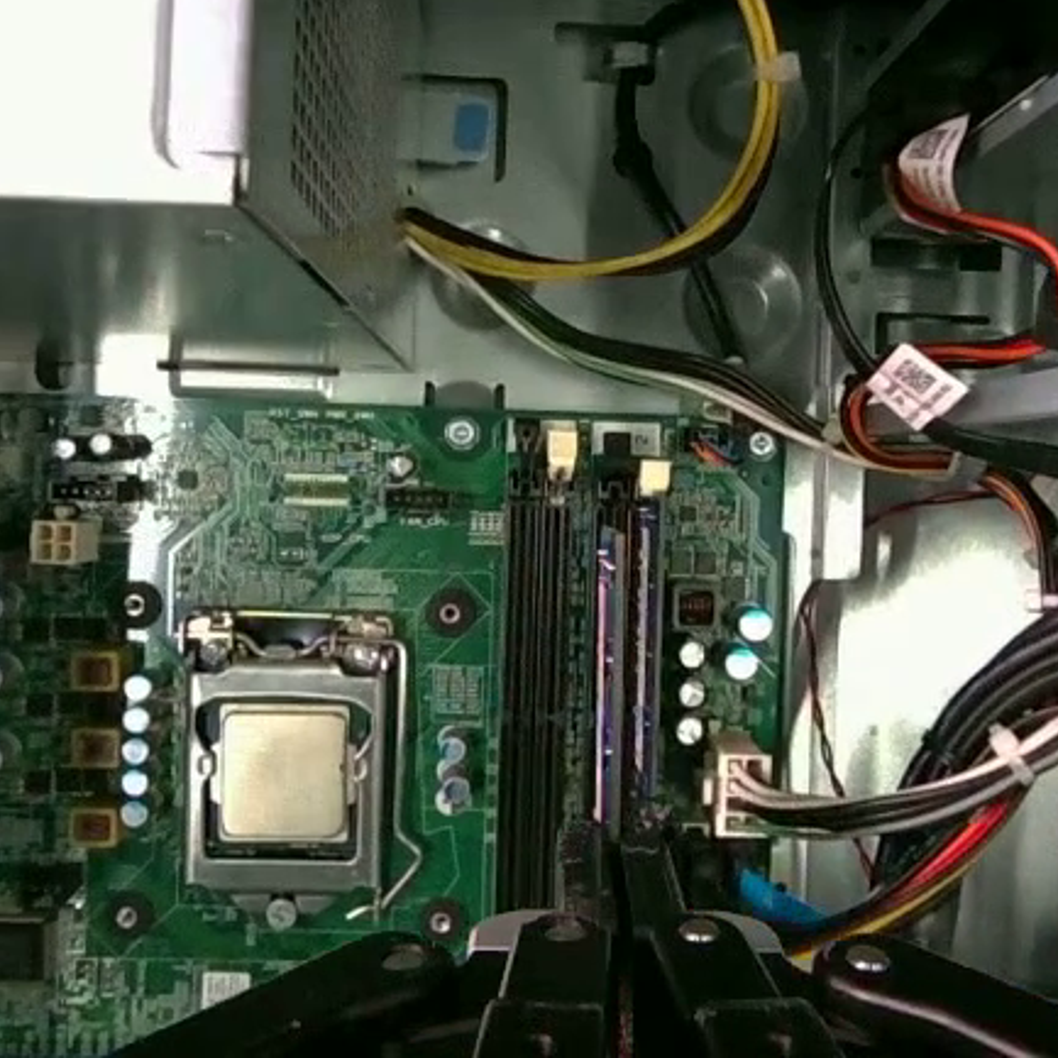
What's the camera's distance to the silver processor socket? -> approximately 0.226 m
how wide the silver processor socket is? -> approximately 0.050 m
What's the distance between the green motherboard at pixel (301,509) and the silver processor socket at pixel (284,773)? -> approximately 0.062 m
